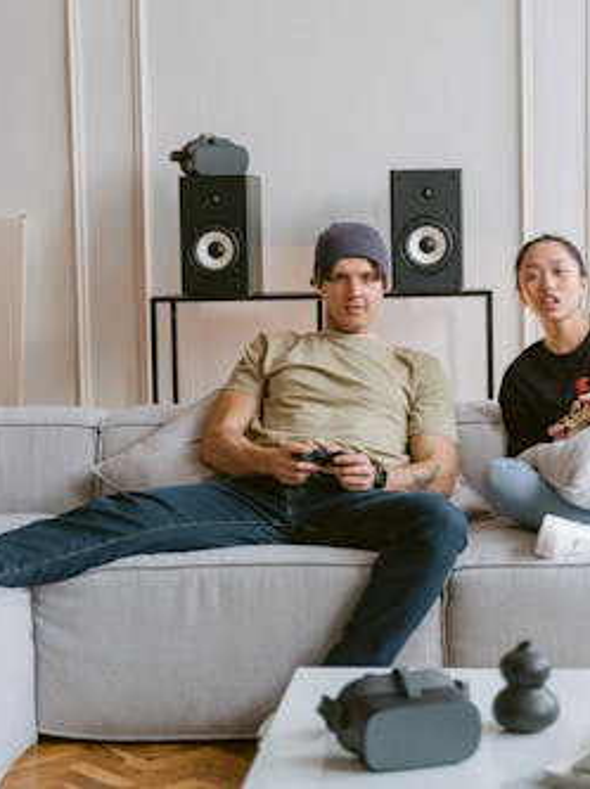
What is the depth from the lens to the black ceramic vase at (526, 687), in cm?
194.5
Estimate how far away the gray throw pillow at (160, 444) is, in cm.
345.3
